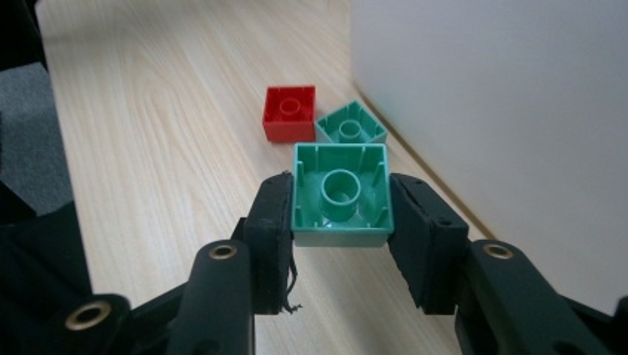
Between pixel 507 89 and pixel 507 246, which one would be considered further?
pixel 507 89

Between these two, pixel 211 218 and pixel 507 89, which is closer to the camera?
pixel 507 89

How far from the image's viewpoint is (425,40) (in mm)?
135

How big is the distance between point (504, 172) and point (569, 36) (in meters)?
0.06

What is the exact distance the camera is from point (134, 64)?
0.27 m

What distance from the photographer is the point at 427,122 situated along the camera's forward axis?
165 millimetres

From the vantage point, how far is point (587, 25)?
0.08 meters

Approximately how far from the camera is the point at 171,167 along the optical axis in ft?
0.69

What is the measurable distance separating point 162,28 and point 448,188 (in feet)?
0.90

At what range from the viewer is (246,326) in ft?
0.17

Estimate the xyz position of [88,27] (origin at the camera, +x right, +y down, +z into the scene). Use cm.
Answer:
(-20.9, -13.9, 29.6)

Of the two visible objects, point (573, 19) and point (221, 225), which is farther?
point (221, 225)

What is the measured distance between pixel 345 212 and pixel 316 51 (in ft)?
0.65

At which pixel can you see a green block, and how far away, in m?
(341, 194), 0.110 m

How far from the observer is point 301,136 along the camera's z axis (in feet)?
0.67

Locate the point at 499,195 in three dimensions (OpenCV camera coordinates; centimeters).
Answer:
(8.4, 0.9, 14.4)

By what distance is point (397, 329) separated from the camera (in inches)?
6.05

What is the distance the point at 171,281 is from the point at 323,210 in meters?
0.12
